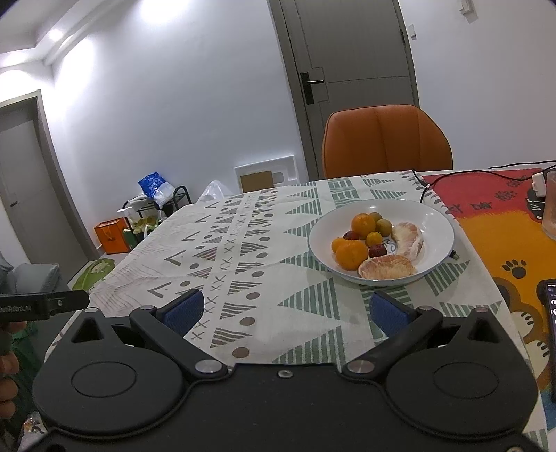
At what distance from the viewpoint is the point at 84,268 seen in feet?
7.33

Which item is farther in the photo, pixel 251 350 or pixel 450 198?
pixel 450 198

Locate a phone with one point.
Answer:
[551, 313]

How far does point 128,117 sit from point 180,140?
0.60m

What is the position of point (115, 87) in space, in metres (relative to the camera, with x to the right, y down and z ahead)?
(-1.508, -1.260, 1.669)

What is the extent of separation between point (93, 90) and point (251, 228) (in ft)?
8.15

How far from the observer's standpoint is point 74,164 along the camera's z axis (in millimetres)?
2075

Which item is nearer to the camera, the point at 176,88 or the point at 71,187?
the point at 176,88

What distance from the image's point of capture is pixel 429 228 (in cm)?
34.9

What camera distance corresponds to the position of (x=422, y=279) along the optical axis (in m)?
0.29

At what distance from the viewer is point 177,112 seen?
69.76 inches

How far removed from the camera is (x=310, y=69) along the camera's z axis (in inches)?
60.52

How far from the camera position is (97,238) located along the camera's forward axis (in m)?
2.40

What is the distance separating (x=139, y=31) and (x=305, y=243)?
2.31 meters

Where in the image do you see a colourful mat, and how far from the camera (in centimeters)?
(504, 236), 31.6 centimeters

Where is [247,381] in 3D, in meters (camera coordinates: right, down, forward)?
(-0.009, 0.035, 0.052)

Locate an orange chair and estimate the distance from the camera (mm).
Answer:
(386, 139), 856 mm

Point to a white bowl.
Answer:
[438,223]

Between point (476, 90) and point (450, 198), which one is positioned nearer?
point (450, 198)

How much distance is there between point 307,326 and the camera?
277 millimetres

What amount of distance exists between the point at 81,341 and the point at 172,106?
2135 mm
